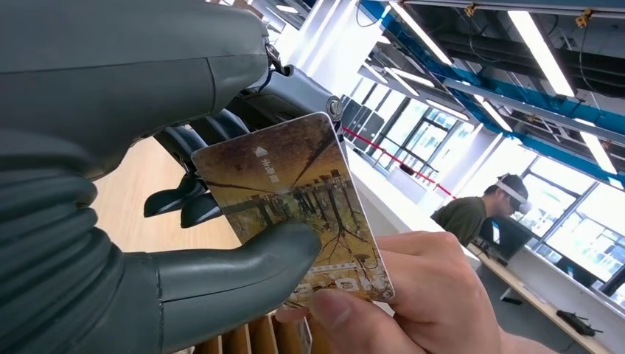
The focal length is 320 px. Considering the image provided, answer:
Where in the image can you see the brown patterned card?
[295, 198]

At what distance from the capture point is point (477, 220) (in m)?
1.78
